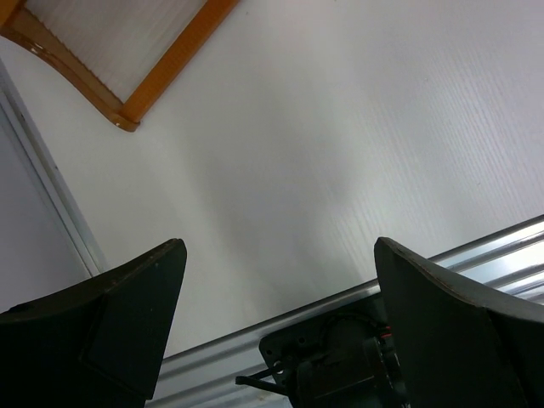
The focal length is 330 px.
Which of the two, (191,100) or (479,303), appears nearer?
(479,303)

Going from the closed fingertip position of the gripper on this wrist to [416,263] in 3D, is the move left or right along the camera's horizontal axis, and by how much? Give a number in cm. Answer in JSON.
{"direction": "right", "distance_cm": 4.5}

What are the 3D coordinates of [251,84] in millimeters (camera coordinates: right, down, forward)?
(-25, -121, 334)

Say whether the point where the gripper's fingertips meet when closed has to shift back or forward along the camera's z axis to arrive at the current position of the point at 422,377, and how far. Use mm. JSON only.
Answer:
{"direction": "back", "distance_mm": 50}

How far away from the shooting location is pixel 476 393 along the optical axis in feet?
0.241

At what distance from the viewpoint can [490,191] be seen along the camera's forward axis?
32.3 cm

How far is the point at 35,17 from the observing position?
1.136 feet

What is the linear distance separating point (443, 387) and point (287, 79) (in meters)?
0.299

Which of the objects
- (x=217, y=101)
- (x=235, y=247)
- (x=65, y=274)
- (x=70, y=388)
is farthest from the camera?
(x=65, y=274)

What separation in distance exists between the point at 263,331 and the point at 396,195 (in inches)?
8.26

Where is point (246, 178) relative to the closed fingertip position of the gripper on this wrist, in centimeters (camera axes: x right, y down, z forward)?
(-3.3, -4.7, 20.1)

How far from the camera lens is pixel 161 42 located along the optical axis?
0.336 m

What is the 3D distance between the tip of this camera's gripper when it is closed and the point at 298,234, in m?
0.206

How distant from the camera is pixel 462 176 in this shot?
32.4 cm

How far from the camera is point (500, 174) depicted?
31.9 cm

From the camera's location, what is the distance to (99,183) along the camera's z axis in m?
0.373

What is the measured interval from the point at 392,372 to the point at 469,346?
0.191 metres

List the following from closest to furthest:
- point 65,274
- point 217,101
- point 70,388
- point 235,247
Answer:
point 70,388, point 217,101, point 235,247, point 65,274

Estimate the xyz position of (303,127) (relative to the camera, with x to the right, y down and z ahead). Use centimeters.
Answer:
(2.8, -7.7, 33.5)

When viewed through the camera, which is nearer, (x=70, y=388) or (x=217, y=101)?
(x=70, y=388)

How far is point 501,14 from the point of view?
11.69 inches

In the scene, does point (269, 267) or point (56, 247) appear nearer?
point (269, 267)

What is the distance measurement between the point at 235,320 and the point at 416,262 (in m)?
0.307

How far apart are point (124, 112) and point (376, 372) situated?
0.324 m

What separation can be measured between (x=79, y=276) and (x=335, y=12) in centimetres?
43.2

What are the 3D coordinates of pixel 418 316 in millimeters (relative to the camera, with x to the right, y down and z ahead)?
(44, 34, 101)

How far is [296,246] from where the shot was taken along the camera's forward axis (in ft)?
1.169
